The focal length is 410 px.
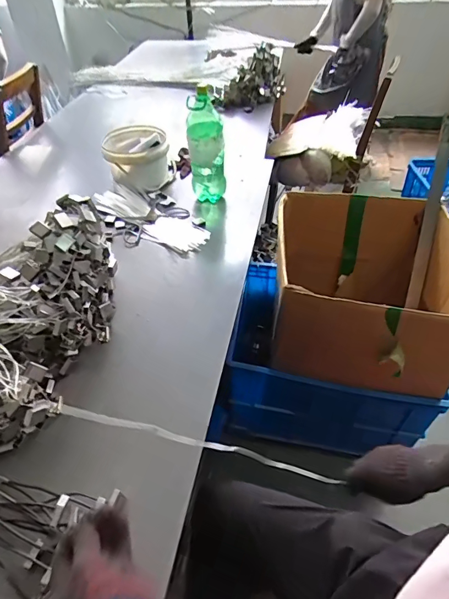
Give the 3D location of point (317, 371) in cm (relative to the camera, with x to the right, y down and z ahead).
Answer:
(27.1, 21.0, 119.1)

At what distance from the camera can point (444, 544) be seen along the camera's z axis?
1.302 ft

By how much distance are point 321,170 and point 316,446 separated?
3.800ft

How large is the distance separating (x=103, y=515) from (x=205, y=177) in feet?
3.185

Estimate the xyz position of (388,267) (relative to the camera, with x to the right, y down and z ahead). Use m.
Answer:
(0.551, -0.108, 1.367)

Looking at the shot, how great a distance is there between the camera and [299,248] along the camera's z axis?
4.767 ft

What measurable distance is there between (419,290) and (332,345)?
0.552 meters

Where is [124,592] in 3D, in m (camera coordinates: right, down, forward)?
(-0.101, 0.294, 0.410)

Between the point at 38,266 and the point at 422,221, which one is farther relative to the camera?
the point at 422,221

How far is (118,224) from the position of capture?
46.82 inches

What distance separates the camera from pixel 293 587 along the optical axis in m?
0.606

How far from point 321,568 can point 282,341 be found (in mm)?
602

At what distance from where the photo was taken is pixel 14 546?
22.35 inches

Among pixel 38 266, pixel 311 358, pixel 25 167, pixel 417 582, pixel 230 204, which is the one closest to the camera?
pixel 417 582

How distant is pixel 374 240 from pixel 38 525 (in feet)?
3.813

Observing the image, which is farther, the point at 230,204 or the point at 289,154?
the point at 289,154

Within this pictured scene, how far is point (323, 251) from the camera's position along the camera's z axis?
1.491 m

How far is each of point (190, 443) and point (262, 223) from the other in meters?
1.429

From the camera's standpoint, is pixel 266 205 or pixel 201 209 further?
pixel 266 205

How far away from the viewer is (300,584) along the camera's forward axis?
60.3cm

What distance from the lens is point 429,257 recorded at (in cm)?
135.2

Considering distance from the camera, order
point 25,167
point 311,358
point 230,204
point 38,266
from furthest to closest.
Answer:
point 25,167
point 230,204
point 311,358
point 38,266

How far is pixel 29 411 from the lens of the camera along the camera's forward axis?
61.6 cm
